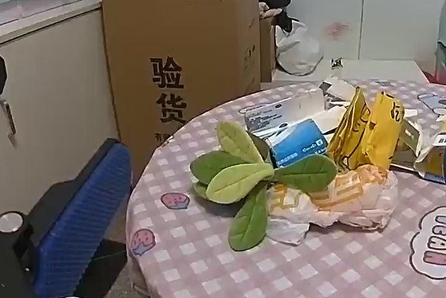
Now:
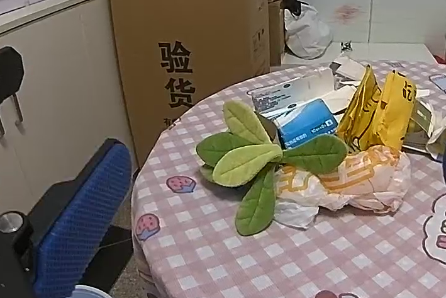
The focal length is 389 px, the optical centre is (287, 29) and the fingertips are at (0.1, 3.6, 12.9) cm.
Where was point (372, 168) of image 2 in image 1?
[361, 187]
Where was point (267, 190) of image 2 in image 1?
[259, 207]
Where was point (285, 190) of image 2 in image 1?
[277, 207]
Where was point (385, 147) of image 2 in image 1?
[374, 166]
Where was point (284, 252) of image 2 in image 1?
[276, 267]
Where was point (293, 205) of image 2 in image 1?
[284, 221]
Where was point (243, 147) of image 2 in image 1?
[235, 165]
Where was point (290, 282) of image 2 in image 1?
[282, 295]
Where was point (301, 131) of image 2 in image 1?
[292, 150]
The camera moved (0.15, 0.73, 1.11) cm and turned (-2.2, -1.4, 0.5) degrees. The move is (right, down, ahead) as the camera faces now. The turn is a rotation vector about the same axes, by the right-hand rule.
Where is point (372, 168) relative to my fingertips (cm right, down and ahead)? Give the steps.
Match in image 1: (361, 187)
Lens distortion: too large to triangulate
Estimated depth ≈ 29.3 cm
Right of the camera ≈ 6.8 cm
Down from the camera ≈ 11.2 cm
From the fingertips = (right, down, depth) − fingertips = (6.8, 11.2, 29.3) − (0.1, 3.6, 12.9) = (6.7, 7.6, 16.4) cm
Between the fingers? no
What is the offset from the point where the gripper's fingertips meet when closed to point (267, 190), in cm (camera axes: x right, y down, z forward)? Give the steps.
Match in image 1: (259, 207)
Lens distortion: too large to triangulate
Estimated depth ≈ 30.6 cm
Right of the camera ≈ -1.7 cm
Down from the camera ≈ 13.5 cm
From the fingertips = (right, down, depth) − fingertips = (-1.7, 13.5, 30.6) − (0.1, 3.6, 12.9) = (-1.8, 9.9, 17.7) cm
Between the fingers? no
